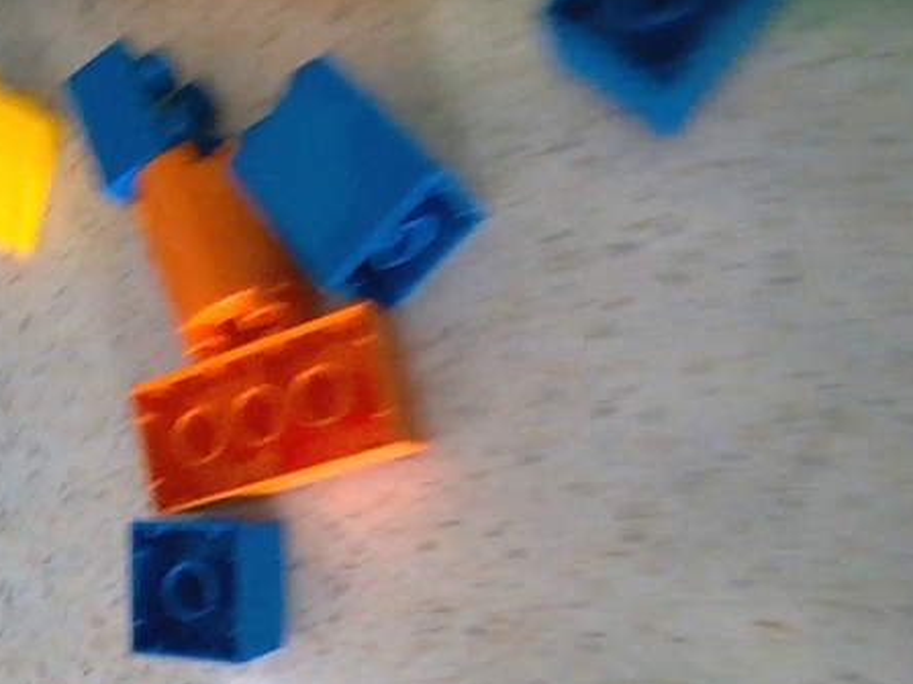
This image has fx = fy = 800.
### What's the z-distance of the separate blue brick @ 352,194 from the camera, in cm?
Depth: 15.8 cm.

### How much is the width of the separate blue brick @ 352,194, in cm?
Maybe 3.2 cm.

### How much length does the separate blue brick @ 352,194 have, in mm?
48 mm.

